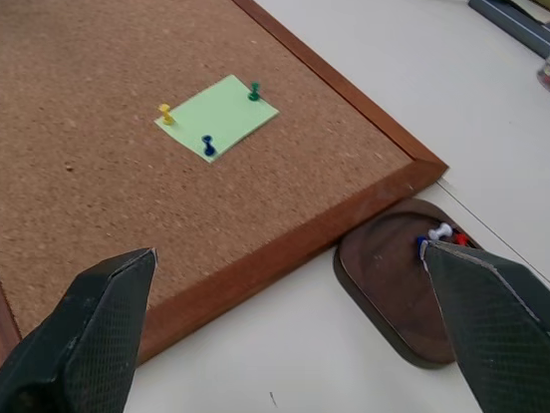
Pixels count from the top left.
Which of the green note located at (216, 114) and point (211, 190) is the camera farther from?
green note located at (216, 114)
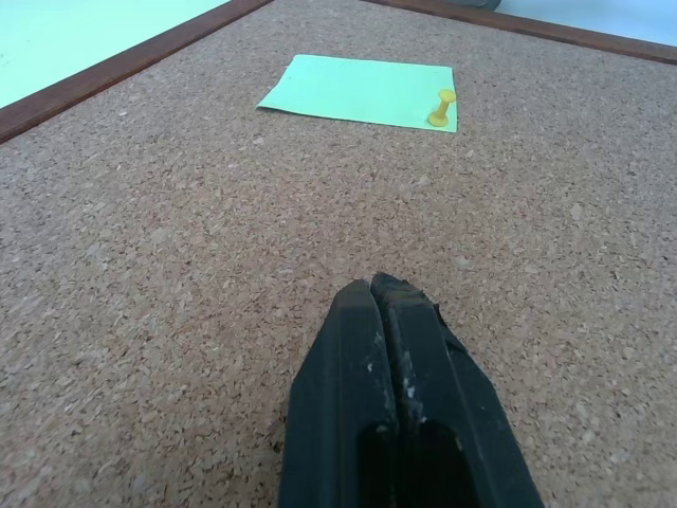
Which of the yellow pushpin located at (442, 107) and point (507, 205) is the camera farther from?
yellow pushpin located at (442, 107)
